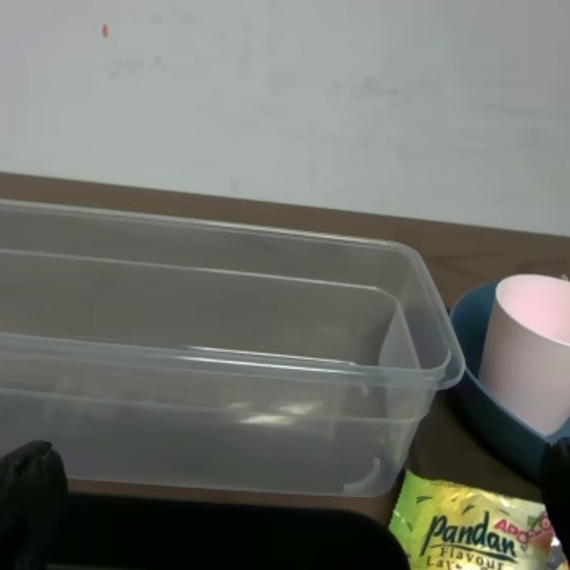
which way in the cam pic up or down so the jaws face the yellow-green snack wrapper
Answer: Down, as the camera sees it.
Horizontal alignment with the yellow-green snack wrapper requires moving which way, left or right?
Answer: My answer: right.
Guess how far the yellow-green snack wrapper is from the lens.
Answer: The yellow-green snack wrapper sits about 0.239 metres away.
